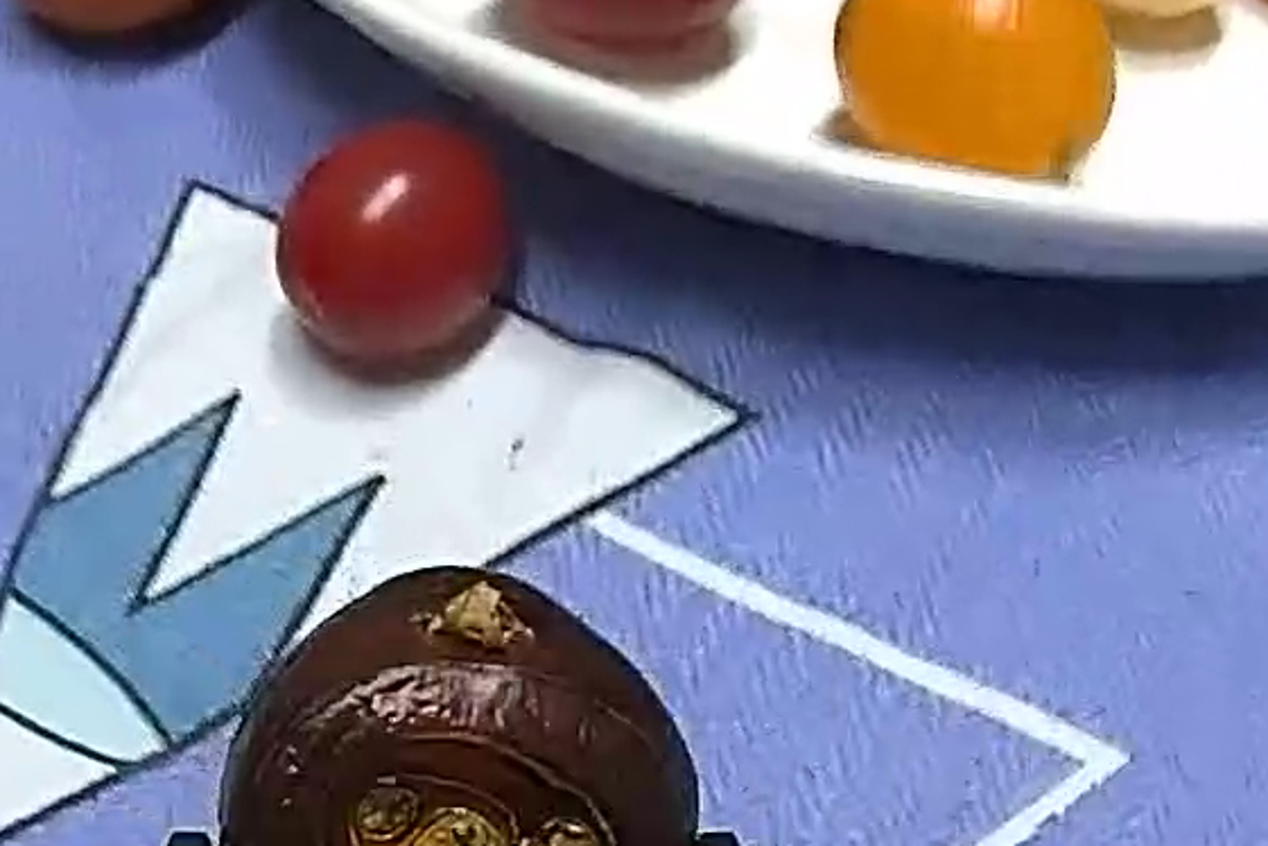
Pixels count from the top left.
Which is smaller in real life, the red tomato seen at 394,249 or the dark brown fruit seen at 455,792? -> red tomato
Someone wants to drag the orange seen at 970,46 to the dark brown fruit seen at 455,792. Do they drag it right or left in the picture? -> left
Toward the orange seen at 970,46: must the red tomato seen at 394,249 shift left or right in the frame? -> right
